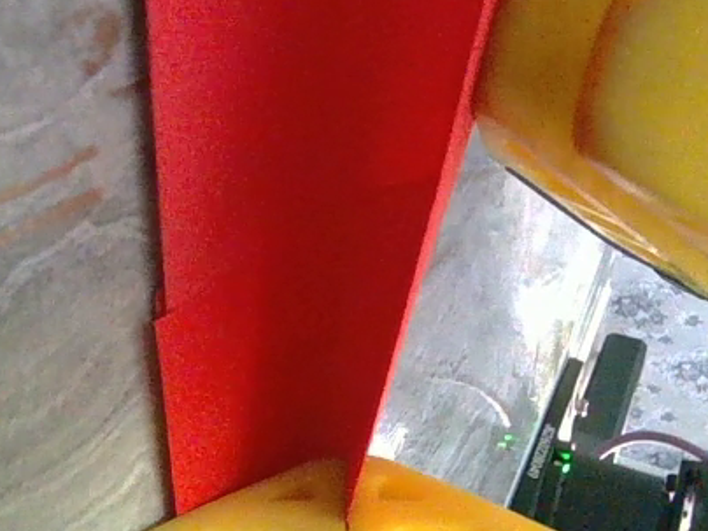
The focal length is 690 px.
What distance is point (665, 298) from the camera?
0.648 meters

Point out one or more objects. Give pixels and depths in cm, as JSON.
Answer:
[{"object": "red sheet", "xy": [307, 132], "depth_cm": 6.1}]

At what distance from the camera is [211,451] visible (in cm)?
7.2

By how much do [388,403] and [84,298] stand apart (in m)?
0.088

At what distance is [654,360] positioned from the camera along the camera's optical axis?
675 millimetres

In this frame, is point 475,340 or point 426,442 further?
point 475,340

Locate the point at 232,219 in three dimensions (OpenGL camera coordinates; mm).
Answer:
(-11, 4, -63)

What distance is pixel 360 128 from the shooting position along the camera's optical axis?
6.2 cm

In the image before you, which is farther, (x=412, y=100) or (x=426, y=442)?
(x=426, y=442)

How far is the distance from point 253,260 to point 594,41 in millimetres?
38

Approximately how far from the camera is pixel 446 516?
74 millimetres

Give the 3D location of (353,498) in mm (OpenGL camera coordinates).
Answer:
(0, -25, -75)

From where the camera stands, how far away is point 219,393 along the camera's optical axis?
0.070 m

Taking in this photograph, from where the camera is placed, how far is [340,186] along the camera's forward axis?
0.209 feet

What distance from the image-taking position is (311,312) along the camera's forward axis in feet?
0.227

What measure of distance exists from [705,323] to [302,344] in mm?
659

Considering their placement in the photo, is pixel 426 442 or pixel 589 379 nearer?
pixel 426 442
